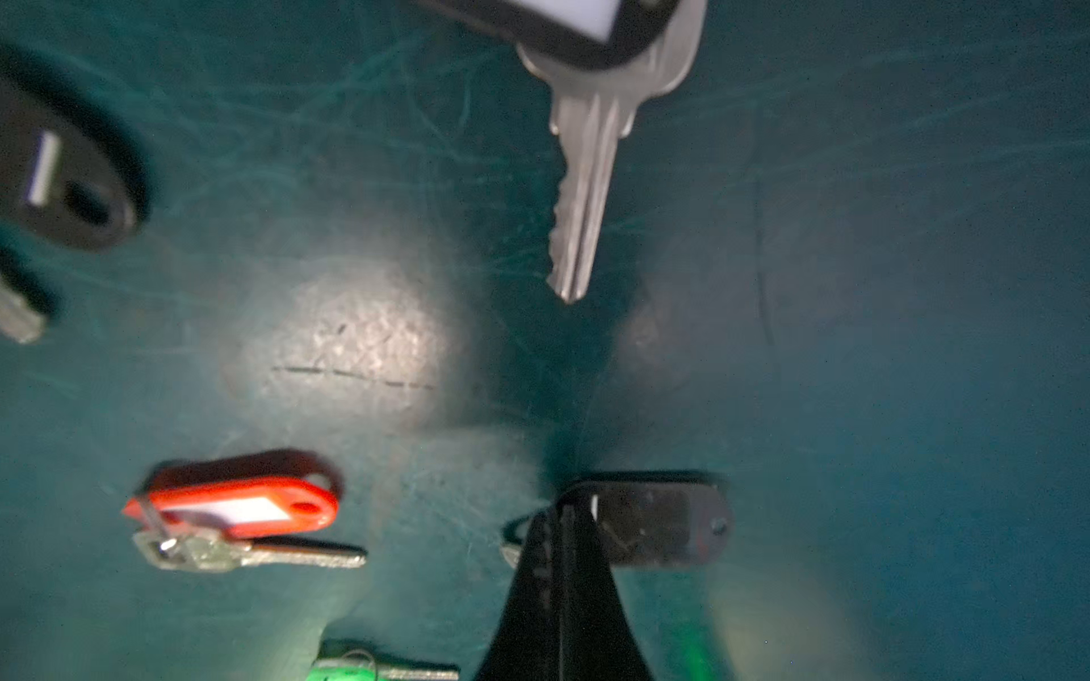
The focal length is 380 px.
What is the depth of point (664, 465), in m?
0.100
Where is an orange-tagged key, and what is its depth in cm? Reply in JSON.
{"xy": [255, 507], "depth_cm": 9.1}
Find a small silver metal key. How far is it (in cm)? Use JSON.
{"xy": [195, 551], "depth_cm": 9.7}
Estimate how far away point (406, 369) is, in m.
0.082
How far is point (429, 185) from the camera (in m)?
0.065
